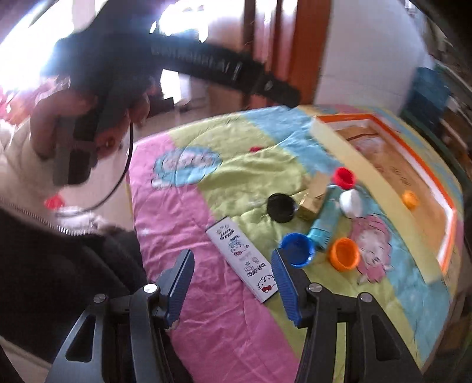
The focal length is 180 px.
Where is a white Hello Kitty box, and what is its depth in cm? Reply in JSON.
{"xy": [243, 259], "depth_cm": 14.0}
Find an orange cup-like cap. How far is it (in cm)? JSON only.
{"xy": [344, 253], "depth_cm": 14.7}
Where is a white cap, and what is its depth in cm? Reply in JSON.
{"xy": [351, 202], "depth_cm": 16.2}
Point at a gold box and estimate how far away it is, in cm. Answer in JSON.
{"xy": [313, 200], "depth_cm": 16.8}
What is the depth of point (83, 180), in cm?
12.1
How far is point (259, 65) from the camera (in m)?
0.063
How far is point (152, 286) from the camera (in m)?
0.075
